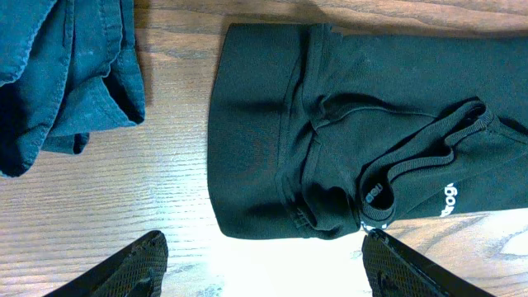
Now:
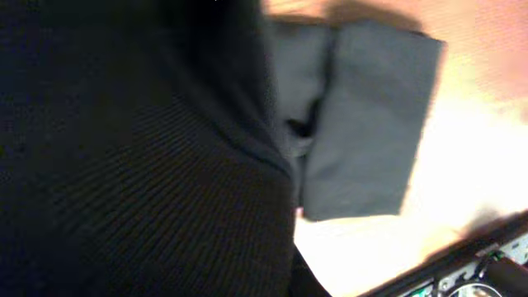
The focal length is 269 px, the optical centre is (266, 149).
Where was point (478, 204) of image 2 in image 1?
out of view
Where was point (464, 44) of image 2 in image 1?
out of view
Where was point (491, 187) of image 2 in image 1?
out of view
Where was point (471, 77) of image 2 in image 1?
out of view
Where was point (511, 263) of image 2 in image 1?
out of view
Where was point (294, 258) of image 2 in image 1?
on the gripper
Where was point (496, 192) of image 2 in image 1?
out of view
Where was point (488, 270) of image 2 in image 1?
out of view
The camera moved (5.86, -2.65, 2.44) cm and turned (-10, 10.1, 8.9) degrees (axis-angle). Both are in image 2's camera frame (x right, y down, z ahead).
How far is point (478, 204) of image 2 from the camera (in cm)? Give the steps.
Same point in image 1: out of view, so can't triangulate
Depth ≈ 39.9 cm
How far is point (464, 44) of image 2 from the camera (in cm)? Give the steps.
Same point in image 1: out of view, so can't triangulate
Depth ≈ 29.2 cm
